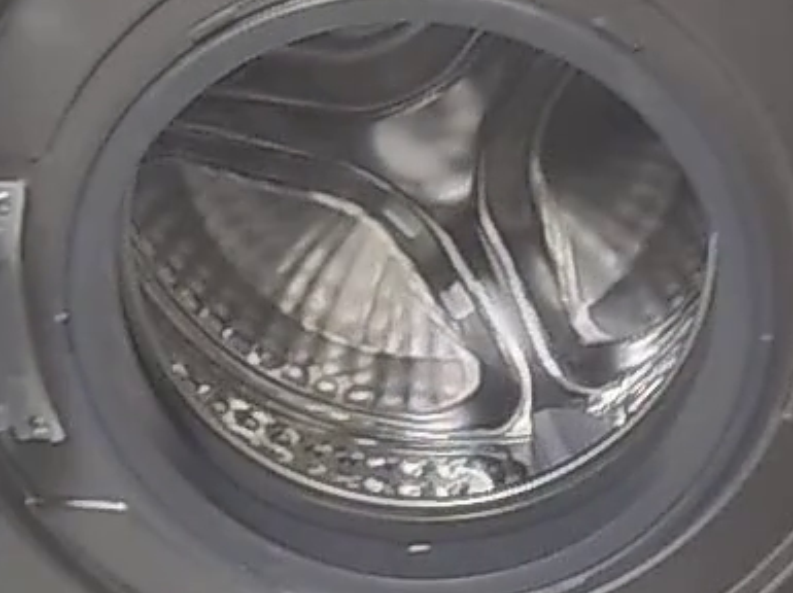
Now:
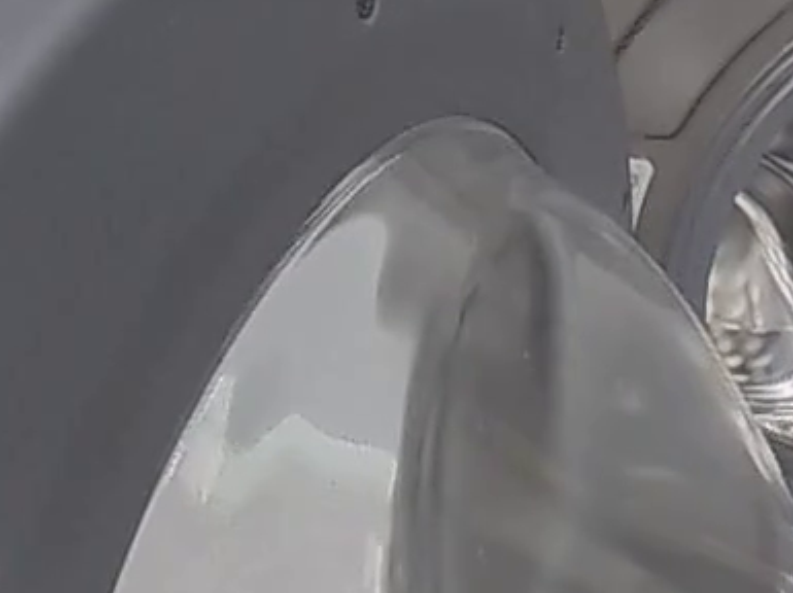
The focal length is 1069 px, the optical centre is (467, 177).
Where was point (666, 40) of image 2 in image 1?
[15, 58]
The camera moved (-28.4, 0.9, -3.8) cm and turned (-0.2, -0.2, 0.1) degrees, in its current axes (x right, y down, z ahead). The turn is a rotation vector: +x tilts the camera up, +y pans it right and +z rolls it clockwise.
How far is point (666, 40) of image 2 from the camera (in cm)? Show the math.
Same point in image 1: (15, 58)
Lens distortion: too large to triangulate
Estimated depth: about 47.9 cm
